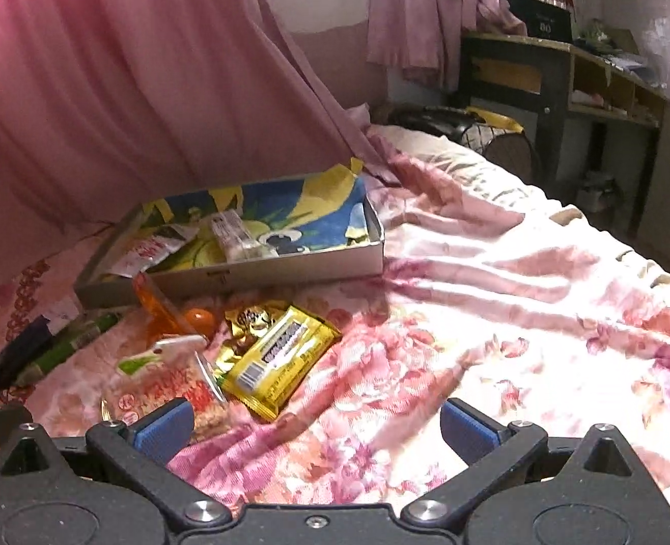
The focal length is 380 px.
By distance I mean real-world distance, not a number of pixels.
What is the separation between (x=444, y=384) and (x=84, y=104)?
0.677 m

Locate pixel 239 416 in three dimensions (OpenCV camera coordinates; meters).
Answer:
(-0.075, 0.112, 0.276)

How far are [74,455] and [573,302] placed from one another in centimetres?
43.0

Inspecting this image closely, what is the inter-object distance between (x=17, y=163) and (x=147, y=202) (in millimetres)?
269

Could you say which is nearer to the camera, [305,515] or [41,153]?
[305,515]

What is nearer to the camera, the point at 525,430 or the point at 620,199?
the point at 525,430

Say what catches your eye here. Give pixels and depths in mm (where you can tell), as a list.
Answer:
- shallow grey box (262, 269): 372 mm
- bedspread (517, 315): 357 mm
- yellow pack (285, 356): 315 mm
- dark wooden desk (562, 76): 642 mm
- dark bag (445, 119): 703 mm
- clear wrapped bar (234, 236)

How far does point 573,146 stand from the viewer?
1.444m

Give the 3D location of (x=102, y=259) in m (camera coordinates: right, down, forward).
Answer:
(-0.306, -0.024, 0.435)

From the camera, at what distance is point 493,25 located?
0.725 m

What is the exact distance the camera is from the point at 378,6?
741mm

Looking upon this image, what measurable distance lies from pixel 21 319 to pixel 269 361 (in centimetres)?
35.2

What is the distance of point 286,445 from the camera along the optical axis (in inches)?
10.16

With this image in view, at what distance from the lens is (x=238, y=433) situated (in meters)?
0.263

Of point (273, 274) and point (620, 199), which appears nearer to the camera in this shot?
point (273, 274)

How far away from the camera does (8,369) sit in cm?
28.4

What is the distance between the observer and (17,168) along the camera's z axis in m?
0.475

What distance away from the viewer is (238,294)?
1.299ft
